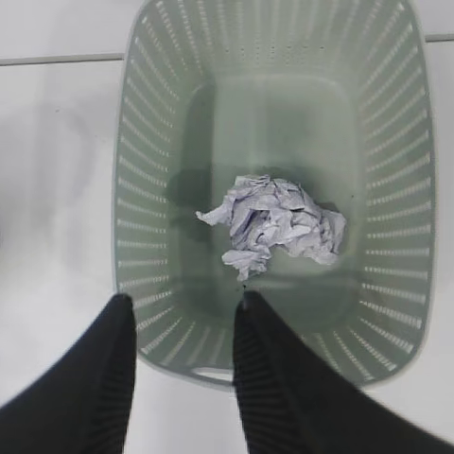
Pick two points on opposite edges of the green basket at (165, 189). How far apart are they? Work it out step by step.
True size ≈ 15.8 cm
Edge pixels: (113, 194), (435, 194)
Size in pixels = 435 − 113 = 322 px
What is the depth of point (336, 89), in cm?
31.7
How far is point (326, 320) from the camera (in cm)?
29.9
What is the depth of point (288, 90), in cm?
32.3
